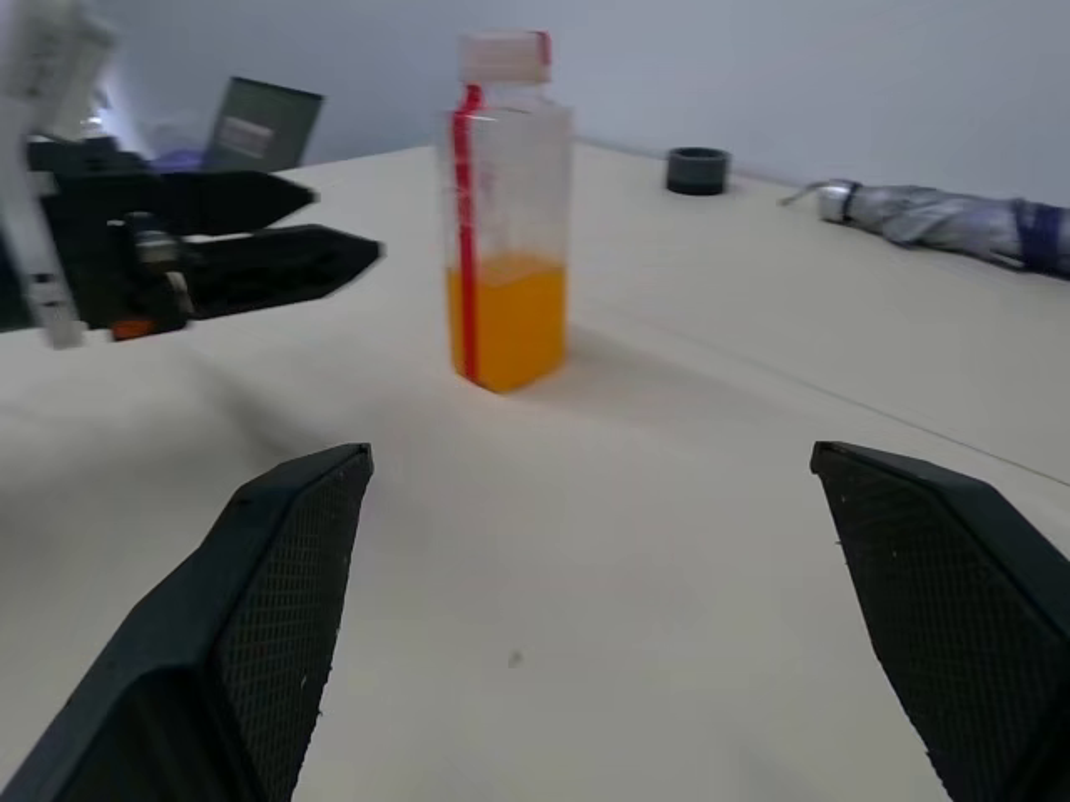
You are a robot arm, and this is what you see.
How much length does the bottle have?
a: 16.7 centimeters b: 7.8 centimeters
a: 16.7 centimeters

